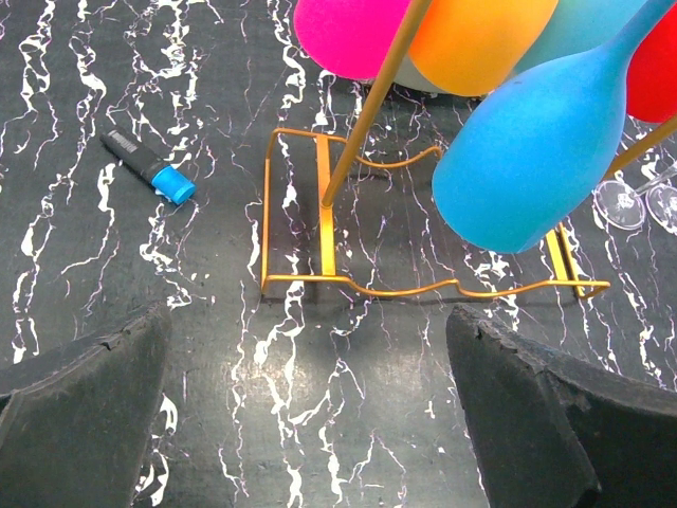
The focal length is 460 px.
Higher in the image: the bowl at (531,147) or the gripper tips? the bowl at (531,147)
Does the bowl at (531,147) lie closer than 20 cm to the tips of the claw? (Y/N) Y
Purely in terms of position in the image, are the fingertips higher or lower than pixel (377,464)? higher
